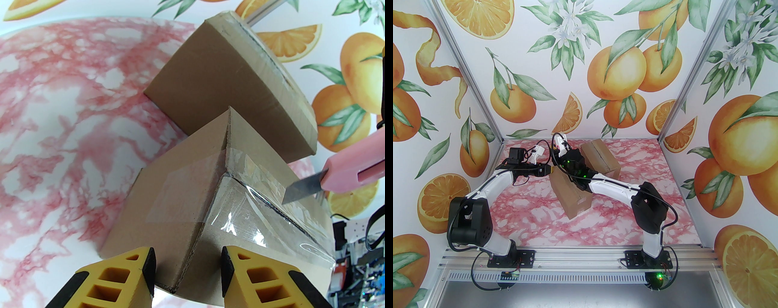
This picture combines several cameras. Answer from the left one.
What movement along the gripper's own three axes takes its tips to the pink utility knife located at <351, 174>? right 63 mm / up 52 mm / back 20 mm
